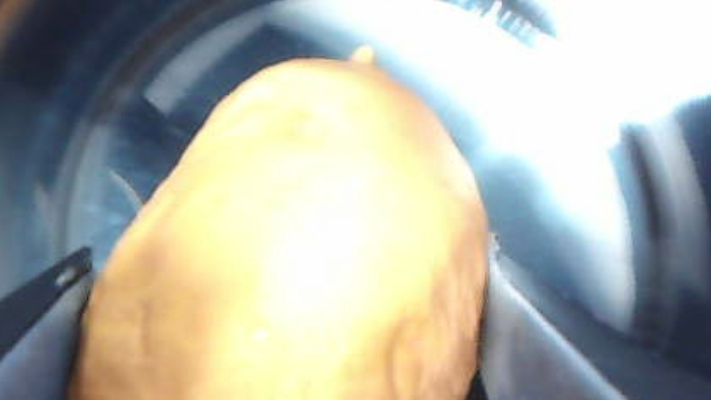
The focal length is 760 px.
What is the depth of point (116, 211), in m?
0.181
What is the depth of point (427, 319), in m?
0.101
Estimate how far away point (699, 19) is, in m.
0.146
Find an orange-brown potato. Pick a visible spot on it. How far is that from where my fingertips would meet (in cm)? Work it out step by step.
Where the fingertips would meet: pixel (283, 268), depth ≈ 13.4 cm
Orange-brown potato: pixel (290, 291), depth ≈ 9.4 cm
Forward = object depth − fingertip depth = 9.4 − 13.4 = -4.0 cm
Right of the fingertips ≈ 0.1 cm
Down from the fingertips ≈ -0.5 cm
Distance = √(forward² + right² + down²) = √((-4.0)² + 0.1² + (-0.5)²) = 4.0 cm
